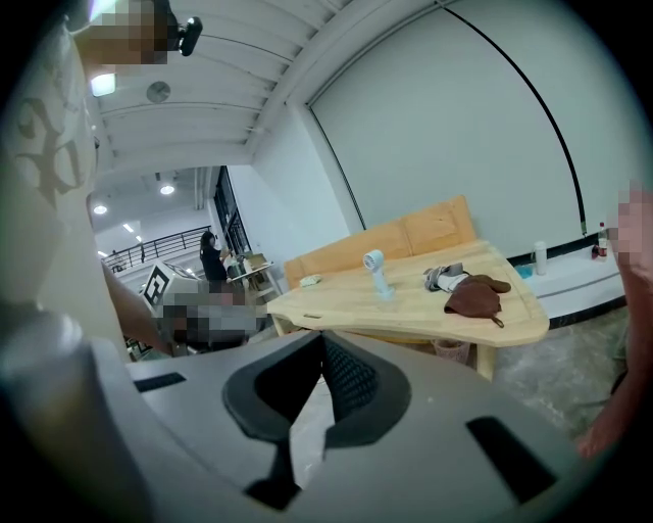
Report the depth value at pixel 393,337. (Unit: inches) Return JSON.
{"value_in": 14.9}
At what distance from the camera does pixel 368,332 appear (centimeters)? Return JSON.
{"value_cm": 42.5}
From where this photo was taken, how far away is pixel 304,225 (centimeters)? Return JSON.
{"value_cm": 166.7}
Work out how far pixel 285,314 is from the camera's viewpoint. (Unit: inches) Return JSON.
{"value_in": 30.4}
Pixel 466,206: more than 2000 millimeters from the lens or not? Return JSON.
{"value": false}
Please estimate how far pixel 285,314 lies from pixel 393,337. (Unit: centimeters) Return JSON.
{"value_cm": 56.7}
